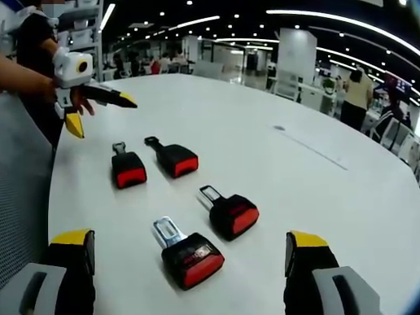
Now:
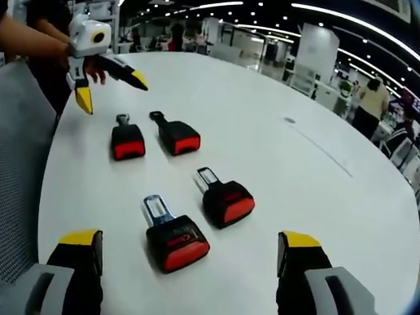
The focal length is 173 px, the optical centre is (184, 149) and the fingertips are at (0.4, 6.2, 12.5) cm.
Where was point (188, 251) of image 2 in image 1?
[204, 266]
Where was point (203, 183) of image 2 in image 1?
[207, 201]
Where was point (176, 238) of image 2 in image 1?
[191, 255]
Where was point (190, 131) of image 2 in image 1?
[187, 153]
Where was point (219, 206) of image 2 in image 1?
[226, 220]
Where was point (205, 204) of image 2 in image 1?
[212, 220]
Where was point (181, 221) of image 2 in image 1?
[193, 239]
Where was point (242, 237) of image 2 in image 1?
[252, 245]
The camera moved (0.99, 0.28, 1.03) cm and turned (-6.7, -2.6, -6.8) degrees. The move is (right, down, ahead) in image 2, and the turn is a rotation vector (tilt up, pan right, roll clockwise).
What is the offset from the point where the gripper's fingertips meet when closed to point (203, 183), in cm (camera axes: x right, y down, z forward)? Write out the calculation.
In image 1: (207, 201)
Lens distortion: small
Corrected for the turn = (207, 201) rotated by (6.7, 2.6, 6.8) degrees = (209, 183)
Disparity in x = 209 - 203 = 6 px, too small to triangulate
Estimated depth ≈ 23.0 cm
Right of the camera = (x - centre x) * depth / focal length = (203 - 184) * 23.0 / 173 = 2.5 cm
Down from the camera = (y - centre y) * depth / focal length = (183 - 149) * 23.0 / 173 = 4.5 cm
Offset = (right, down, depth) - fingertips = (2.5, 4.5, 23.0) - (0.4, 6.2, 12.5) = (2.1, -1.7, 10.5) cm
If I closed now, would that point be between the fingertips? no
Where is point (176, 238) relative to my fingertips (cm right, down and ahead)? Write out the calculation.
In image 1: (191, 255)
Lens distortion: too large to triangulate
Estimated depth ≈ 13.8 cm
Right of the camera ≈ -0.7 cm
Down from the camera ≈ 7.9 cm
Offset = (right, down, depth) - fingertips = (-0.7, 7.9, 13.8) - (0.4, 6.2, 12.5) = (-1.1, 1.7, 1.3) cm
If I closed now, would that point be between the fingertips? maybe
